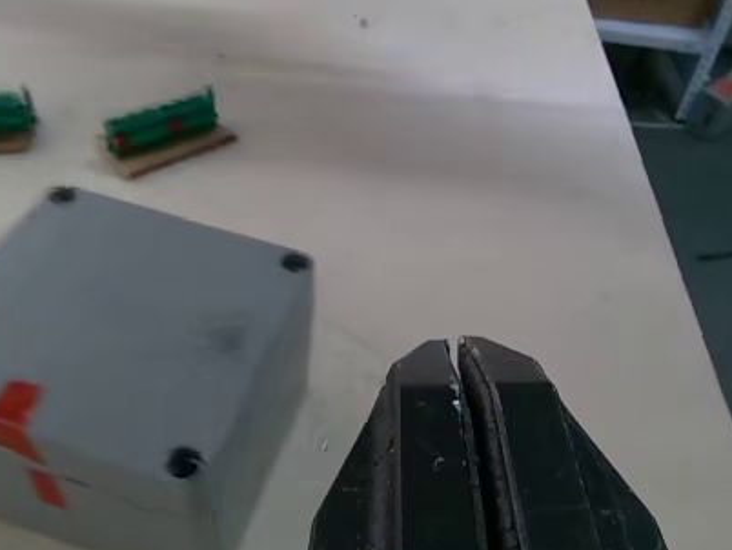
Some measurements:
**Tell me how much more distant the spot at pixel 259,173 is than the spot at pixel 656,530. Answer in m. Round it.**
0.24 m.

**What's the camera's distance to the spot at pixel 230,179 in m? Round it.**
0.30 m.

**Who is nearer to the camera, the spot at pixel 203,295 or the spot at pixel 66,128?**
The spot at pixel 203,295.

